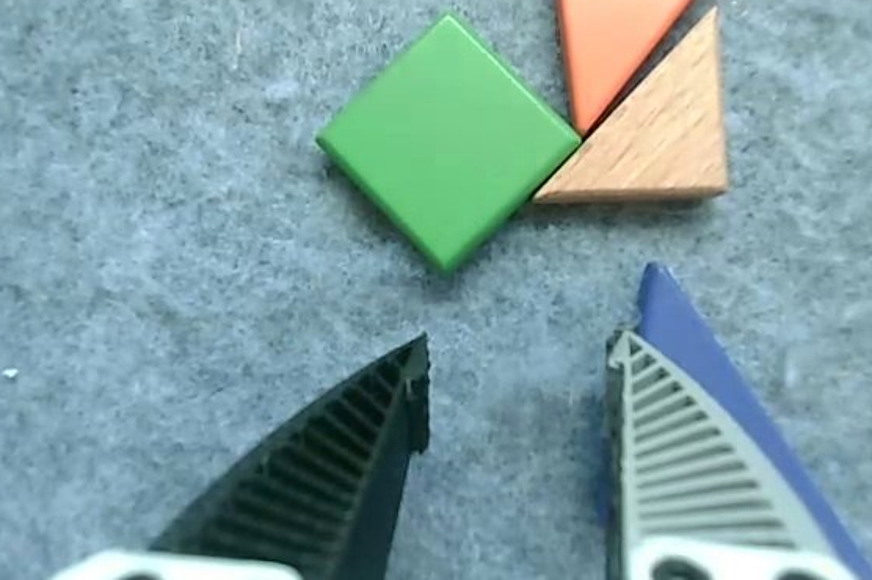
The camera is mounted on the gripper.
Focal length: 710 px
estimated width of the green square (m) ... 0.03
sensor-to-dark blue triangle at (672, 325) distance (m) ... 0.12
viewer distance to the green square (m) ... 0.13
